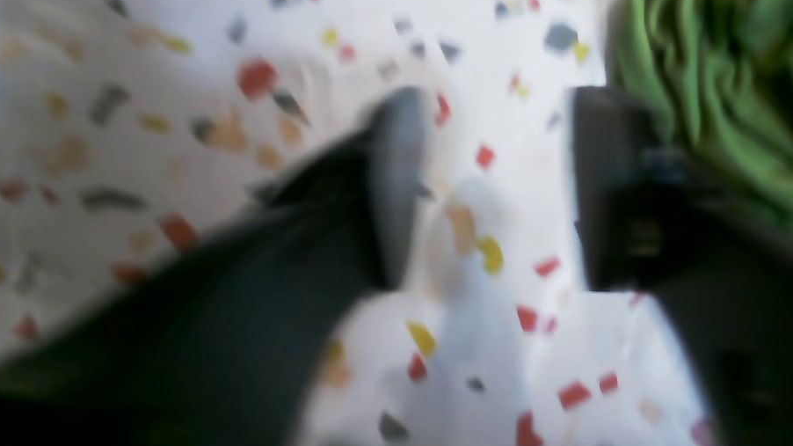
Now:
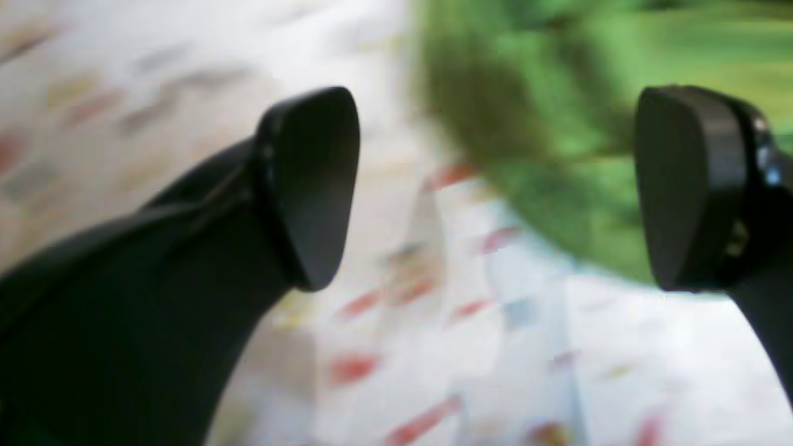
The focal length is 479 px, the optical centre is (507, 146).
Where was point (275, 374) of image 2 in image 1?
[465, 319]
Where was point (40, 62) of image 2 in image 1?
[323, 8]
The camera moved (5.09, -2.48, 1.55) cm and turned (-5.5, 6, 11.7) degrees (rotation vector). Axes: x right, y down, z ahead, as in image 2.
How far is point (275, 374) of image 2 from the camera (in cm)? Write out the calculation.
In image 1: (465, 319)
Lens distortion: small
With the camera's turn undone = (465, 319) rotated by (5.5, -6, -11.7) degrees = (447, 280)
Disparity in x = 447 - 275 = 172 px
Pixels from centre = 447 - 507 = -60 px
Depth = (focal length * move right - pixels from centre * move ahead) / disparity = (479 * 5.09 - (-60) * 1.55) / 172 = (2438.11 - (-93)) / 172 = 2531.11 / 172 = 14.7 cm
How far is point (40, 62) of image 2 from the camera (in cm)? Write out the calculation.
In image 1: (323, 8)
Lens distortion: too large to triangulate
Depth by eye ~ 14.9 cm
